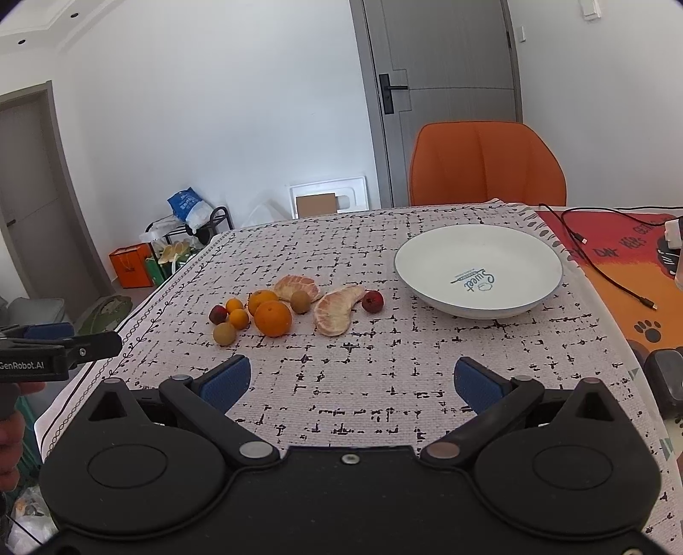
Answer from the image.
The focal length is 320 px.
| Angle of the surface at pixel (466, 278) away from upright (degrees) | 90 |
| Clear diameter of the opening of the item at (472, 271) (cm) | 18.3 |
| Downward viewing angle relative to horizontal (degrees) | 30 |
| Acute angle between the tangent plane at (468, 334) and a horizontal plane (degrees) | 0 |
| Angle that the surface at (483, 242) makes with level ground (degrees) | 41 |
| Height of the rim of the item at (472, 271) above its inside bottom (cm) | 3.4 |
